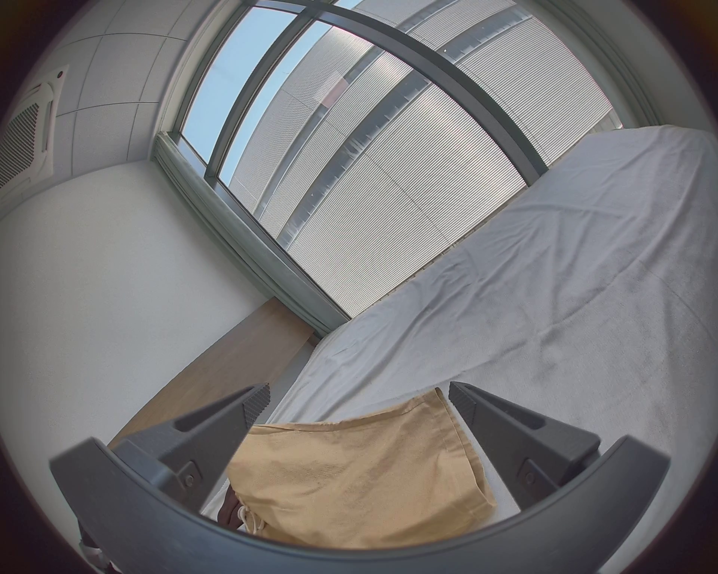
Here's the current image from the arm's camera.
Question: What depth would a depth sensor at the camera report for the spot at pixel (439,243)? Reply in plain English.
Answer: Somewhere near 94.9 cm.

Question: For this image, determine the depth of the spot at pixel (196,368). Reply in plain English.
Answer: 75.4 cm from the camera.

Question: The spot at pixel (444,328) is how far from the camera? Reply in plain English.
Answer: The depth is 43.1 cm.

